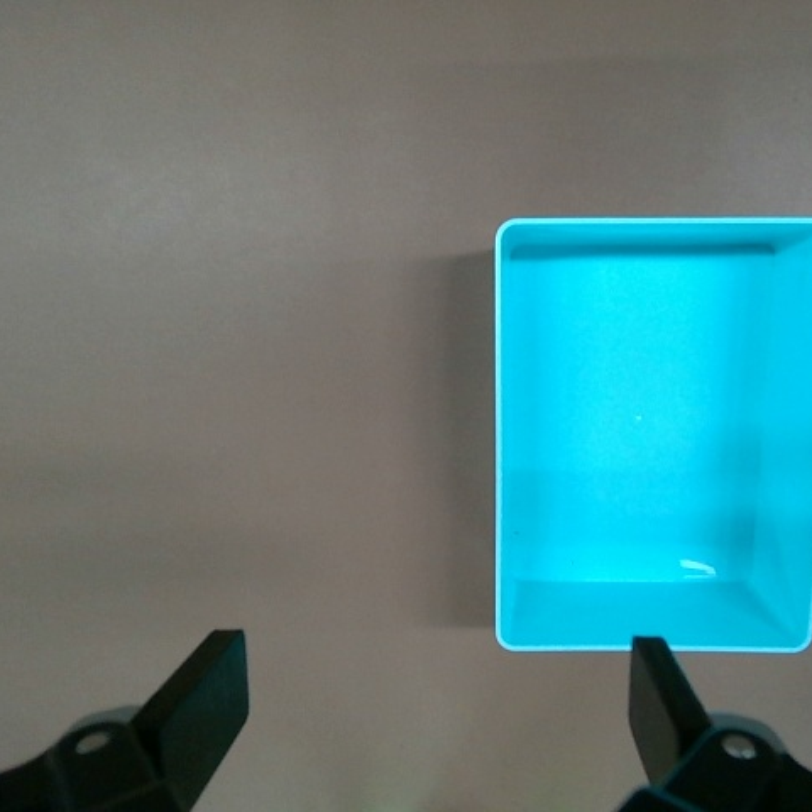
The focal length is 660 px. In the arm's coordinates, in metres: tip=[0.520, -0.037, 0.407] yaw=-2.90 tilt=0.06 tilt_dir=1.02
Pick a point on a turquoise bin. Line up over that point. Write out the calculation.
Turquoise bin: pixel (670, 347)
Spot straight below the gripper: (490, 404)
Gap right in the picture ≈ 0.152 m
Gap up in the picture ≈ 0.047 m
Picture right, in the arm's axes = (cos(yaw), sin(yaw)) = (cos(-2.90), sin(-2.90)) = (-0.971, -0.239)
Picture up, in the arm's axes = (-sin(yaw), cos(yaw)) = (0.239, -0.971)
Move = gap right × picture right + gap up × picture up = 0.152 × (-0.971, -0.239) + 0.047 × (0.239, -0.971) = (-0.136, -0.082) m
Target = tip + move = (0.520, -0.037) + (-0.136, -0.082) = (0.384, -0.119) m
Distance to move = √((-0.136)² + (-0.082)²) = 0.159 m
Lined up before moving (within 0.02 m)? 0.159 ≥ 0.02, so no
